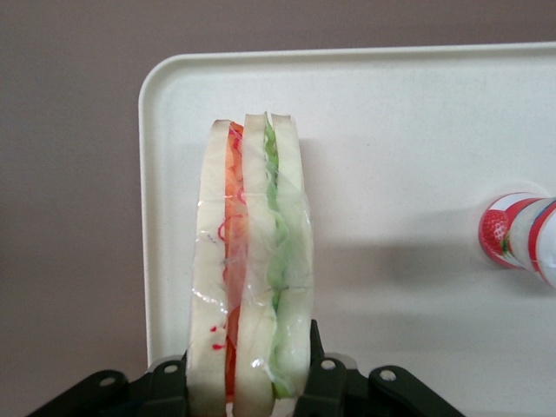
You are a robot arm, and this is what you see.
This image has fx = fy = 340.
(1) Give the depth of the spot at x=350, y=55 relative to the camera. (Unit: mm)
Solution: Approximately 218 millimetres.
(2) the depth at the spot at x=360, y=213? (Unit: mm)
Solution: Approximately 231 millimetres.
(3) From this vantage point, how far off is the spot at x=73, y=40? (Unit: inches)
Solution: Approximately 9.5 inches.
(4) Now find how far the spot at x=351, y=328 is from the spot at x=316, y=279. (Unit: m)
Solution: Approximately 0.043 metres.
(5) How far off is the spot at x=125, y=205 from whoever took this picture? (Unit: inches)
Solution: Approximately 9.8 inches.
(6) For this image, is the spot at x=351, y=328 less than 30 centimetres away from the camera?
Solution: Yes.
